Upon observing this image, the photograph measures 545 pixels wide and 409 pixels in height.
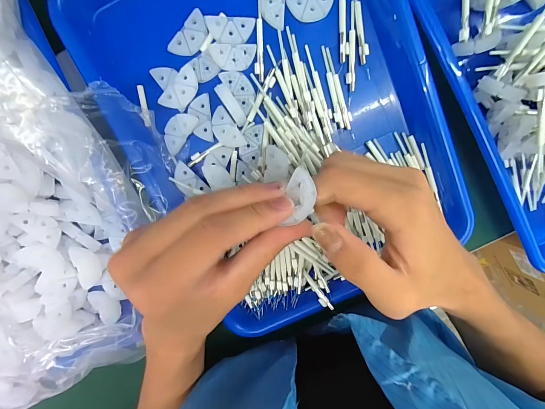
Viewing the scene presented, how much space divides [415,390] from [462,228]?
0.16 meters

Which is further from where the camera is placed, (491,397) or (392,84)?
(392,84)

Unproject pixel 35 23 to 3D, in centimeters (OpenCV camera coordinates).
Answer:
(-17.7, -13.5, 21.2)

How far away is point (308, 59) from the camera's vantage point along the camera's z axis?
24.3 cm

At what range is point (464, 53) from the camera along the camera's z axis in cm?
23.7

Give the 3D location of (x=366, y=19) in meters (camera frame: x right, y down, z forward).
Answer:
(0.079, -0.154, 0.237)

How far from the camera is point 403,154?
0.860 feet

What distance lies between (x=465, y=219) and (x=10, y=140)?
365mm

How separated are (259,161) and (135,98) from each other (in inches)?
4.61

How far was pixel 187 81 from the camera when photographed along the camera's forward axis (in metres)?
0.23

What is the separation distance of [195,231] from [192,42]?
172mm

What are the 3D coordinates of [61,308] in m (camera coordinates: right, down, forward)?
(-0.191, 0.094, 0.257)

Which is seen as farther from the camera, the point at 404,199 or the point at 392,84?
the point at 392,84

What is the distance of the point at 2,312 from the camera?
0.787 feet

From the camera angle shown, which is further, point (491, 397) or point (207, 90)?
point (207, 90)

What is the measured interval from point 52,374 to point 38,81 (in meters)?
0.23

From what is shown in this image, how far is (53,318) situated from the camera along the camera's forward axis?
25.4cm

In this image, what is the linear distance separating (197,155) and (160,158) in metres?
0.03

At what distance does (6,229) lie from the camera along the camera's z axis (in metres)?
0.24

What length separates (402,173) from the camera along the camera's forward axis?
17.3 cm

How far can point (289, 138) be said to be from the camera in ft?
0.80
